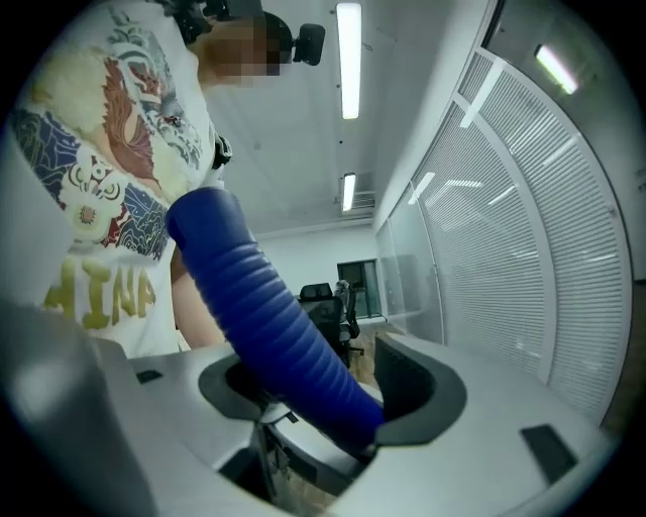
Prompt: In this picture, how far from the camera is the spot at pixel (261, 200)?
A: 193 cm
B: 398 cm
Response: B

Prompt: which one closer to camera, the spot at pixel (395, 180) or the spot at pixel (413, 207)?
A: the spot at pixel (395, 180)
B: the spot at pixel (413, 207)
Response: B

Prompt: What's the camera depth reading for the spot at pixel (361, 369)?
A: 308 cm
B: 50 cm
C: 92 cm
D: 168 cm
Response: D

